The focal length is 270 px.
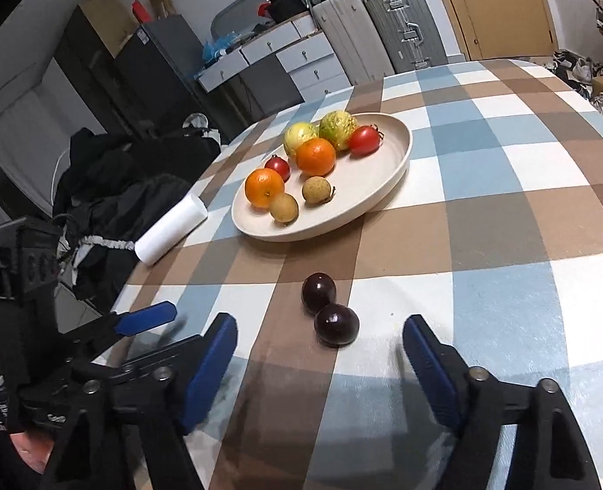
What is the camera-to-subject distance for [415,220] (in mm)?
184

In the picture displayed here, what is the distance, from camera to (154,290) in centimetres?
32.3

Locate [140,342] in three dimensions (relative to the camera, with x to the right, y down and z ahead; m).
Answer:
(-0.192, 0.112, 0.263)

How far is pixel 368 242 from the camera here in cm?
19.4

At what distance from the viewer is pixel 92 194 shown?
64.3cm

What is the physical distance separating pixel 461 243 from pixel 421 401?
100mm

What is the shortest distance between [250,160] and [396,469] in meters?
0.465

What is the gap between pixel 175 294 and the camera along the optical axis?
287mm

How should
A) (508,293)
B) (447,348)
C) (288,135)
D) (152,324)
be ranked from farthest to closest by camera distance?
(288,135) > (152,324) > (508,293) > (447,348)

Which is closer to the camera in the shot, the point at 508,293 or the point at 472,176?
the point at 508,293

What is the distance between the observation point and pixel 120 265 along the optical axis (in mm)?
654

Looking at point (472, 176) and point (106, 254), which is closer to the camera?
point (472, 176)

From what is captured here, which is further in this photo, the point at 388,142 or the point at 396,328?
the point at 388,142

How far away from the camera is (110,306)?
27.86 inches

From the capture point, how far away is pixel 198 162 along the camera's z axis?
30.46 inches

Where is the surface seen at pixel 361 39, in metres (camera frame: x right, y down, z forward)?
(0.328, -1.224, 1.234)

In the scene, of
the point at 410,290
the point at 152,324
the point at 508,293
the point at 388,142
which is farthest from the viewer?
the point at 388,142

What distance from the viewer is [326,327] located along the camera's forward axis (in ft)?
0.465

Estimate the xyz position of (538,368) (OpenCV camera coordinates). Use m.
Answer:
(0.113, 0.059, 0.082)

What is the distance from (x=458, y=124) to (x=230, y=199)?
0.312 m

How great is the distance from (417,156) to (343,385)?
0.210 metres

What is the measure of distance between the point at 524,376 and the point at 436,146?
21.7 cm

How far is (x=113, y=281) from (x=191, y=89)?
5.545 feet
